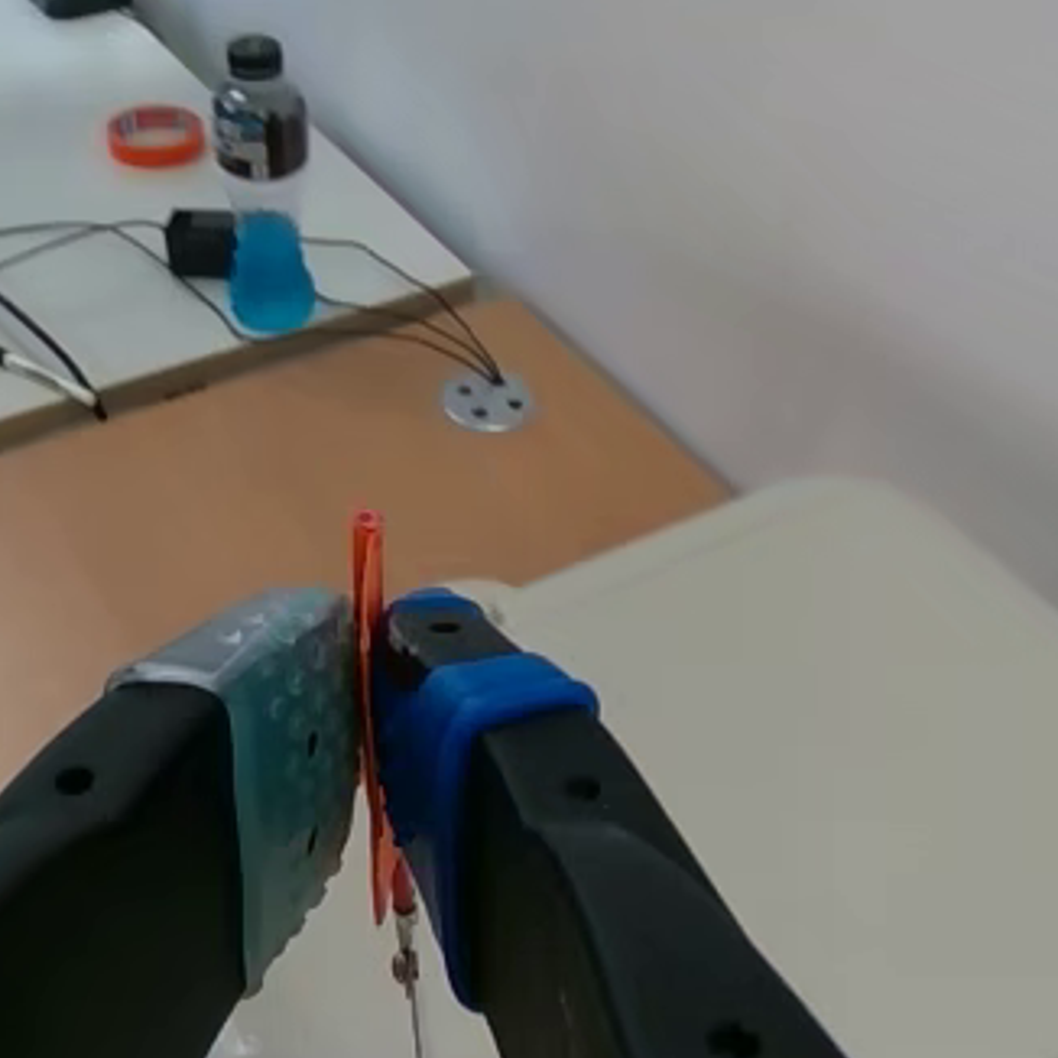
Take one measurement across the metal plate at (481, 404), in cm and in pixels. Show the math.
True size ≈ 7.1 cm
Edge pixels: (442, 404), (533, 404)
Size in pixels = 533 - 442 = 91 px
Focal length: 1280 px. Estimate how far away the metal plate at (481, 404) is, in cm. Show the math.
Distance = focal length * true size / size in pixels = 1280 * 7.1 / 91 = 99.9 cm
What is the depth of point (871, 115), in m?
0.714
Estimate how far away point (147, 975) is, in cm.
9.0
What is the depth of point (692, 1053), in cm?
6.4
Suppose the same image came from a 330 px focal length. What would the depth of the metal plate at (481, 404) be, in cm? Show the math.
Distance = focal length * true size / size in pixels = 330 * 7.1 / 91 = 25.7 cm
